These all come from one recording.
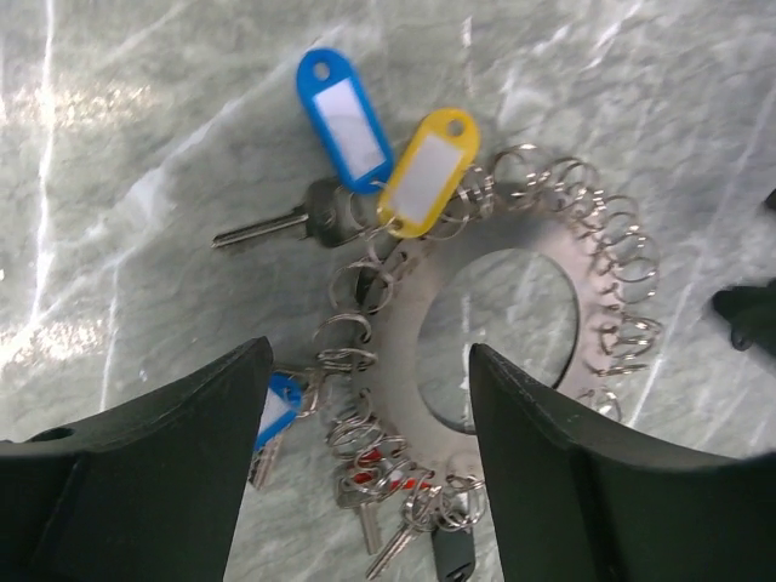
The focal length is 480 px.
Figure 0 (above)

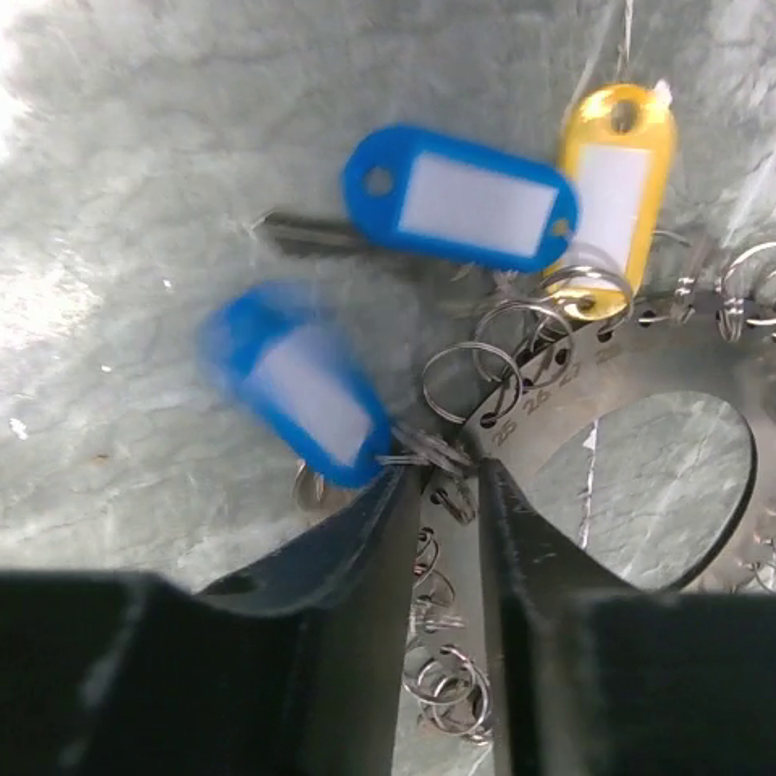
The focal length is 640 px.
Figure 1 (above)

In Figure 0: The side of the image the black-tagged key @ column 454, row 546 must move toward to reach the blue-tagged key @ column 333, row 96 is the left.
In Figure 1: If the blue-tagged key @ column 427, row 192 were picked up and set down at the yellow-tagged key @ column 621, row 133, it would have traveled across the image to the right.
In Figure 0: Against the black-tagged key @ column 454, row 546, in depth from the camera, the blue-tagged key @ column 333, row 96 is closer.
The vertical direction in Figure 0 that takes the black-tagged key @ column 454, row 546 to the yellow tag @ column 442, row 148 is up.
